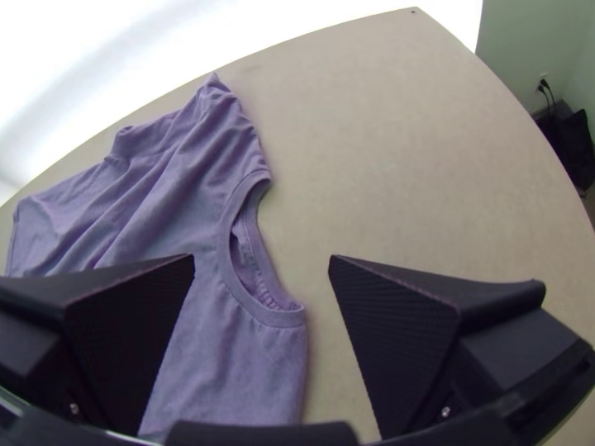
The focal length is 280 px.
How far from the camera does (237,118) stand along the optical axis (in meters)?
0.317

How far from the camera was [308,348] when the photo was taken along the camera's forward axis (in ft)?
0.737

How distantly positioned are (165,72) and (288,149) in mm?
338

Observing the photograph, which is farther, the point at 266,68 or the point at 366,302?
the point at 266,68

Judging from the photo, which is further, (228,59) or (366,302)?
(228,59)

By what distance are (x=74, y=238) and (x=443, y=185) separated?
0.460 meters

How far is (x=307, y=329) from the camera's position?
232 mm

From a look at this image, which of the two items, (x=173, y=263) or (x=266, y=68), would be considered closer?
(x=173, y=263)

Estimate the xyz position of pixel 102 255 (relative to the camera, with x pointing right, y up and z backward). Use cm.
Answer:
(-23.6, -4.7, -28.8)

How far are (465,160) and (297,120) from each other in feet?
0.637

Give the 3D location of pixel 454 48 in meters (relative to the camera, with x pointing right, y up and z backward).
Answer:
(0.235, 0.235, -0.301)

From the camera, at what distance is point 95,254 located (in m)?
0.291

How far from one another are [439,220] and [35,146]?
79.6cm

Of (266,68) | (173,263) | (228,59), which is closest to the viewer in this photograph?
(173,263)

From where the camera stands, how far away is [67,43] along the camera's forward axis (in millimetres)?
292

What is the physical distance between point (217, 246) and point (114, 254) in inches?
5.11

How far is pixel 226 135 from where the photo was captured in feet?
1.013

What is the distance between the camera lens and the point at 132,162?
342mm

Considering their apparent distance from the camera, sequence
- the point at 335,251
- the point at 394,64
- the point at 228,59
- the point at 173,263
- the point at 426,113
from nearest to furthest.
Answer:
the point at 173,263, the point at 335,251, the point at 426,113, the point at 394,64, the point at 228,59

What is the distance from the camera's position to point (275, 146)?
1.006 feet

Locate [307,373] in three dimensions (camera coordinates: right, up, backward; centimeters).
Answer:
(1.2, -12.8, -21.7)

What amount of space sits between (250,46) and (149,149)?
0.276m

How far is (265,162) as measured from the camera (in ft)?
0.974
